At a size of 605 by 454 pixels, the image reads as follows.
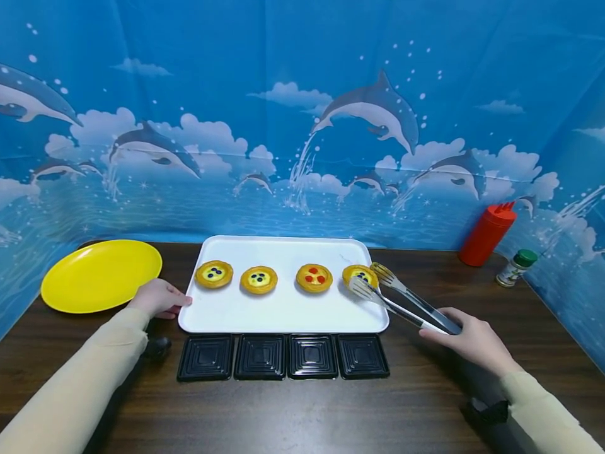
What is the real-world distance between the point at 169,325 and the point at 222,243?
8.67 inches

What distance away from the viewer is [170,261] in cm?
146.7

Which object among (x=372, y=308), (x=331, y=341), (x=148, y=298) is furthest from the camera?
(x=372, y=308)

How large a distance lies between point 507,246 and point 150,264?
0.817m

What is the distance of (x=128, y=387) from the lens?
0.436 meters

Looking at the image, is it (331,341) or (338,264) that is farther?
(338,264)

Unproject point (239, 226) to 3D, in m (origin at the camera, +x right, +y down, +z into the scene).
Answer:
(-0.146, -0.001, 0.696)

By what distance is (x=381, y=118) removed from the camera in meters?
0.519

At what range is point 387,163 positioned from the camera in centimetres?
57.9

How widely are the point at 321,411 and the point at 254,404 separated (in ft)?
0.322

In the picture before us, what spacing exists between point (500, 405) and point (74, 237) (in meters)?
0.829

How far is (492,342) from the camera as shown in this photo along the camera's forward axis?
43.3 centimetres

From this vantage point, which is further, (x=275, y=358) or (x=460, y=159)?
(x=460, y=159)

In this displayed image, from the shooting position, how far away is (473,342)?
0.440 m

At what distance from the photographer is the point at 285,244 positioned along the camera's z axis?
698 millimetres

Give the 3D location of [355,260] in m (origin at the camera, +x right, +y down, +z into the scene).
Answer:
(0.122, 0.085, 0.684)

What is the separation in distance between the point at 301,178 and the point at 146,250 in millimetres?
361

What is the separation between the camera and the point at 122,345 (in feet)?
1.224

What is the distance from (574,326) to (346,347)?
45.4 cm

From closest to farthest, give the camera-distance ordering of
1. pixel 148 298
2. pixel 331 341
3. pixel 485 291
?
pixel 148 298 → pixel 331 341 → pixel 485 291

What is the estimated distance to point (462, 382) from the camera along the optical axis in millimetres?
471

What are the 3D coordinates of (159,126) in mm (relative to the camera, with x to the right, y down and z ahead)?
(-242, -190, 508)

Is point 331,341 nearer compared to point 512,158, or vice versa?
point 331,341
